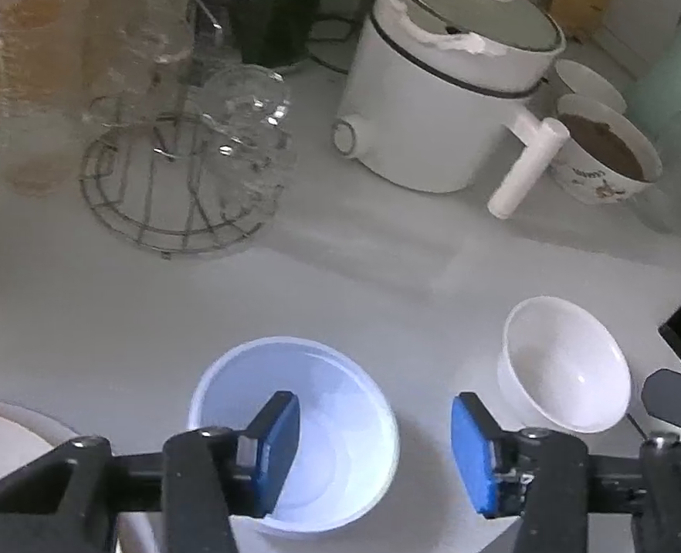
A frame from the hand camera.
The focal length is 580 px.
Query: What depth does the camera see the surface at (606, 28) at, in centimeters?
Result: 96.5
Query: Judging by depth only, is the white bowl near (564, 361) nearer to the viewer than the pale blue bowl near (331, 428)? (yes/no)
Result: no
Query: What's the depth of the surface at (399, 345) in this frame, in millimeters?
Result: 440
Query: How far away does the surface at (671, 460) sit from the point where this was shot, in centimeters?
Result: 8.8
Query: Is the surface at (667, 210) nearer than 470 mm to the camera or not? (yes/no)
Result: no
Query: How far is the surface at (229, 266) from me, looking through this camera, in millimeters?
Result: 440
